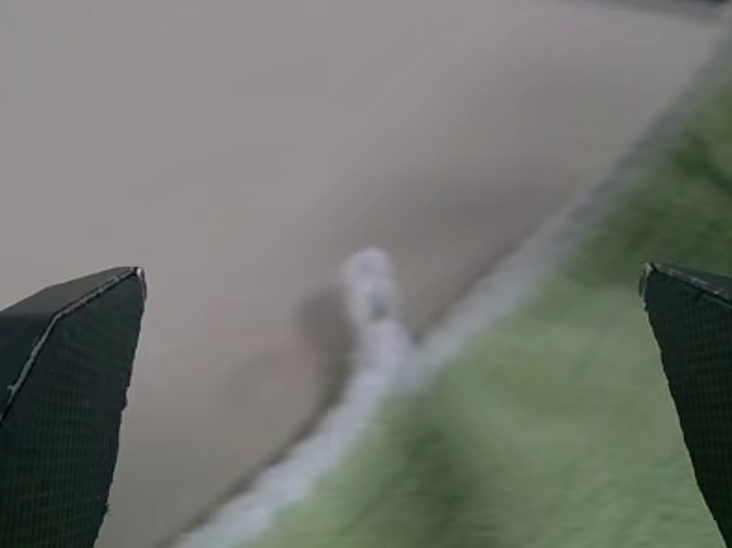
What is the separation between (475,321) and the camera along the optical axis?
0.542ft

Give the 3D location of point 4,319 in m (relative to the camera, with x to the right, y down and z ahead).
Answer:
(-0.037, 0.005, 0.074)

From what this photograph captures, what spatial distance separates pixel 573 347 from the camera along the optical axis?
15.7cm

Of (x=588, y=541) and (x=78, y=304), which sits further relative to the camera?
(x=588, y=541)

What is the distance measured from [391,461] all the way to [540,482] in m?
0.026

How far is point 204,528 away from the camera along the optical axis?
0.129 metres

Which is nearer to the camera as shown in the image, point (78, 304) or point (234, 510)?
point (78, 304)

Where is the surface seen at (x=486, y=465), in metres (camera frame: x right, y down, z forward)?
(0.022, 0.034, 0.135)

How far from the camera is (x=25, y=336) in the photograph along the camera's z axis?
71 mm

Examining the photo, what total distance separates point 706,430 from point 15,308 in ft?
0.267

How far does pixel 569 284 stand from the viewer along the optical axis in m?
0.170

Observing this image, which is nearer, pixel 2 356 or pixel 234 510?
pixel 2 356

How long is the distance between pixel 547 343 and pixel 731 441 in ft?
0.241

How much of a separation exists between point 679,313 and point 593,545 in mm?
48

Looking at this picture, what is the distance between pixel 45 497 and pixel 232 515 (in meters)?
0.066

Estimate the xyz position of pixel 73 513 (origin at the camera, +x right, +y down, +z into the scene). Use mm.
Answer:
(-30, 25, 76)

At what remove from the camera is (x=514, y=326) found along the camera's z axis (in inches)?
6.36

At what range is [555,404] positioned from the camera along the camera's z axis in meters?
0.146

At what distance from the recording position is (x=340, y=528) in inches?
5.04

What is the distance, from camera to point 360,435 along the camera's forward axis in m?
0.147

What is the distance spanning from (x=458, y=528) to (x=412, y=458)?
0.053ft
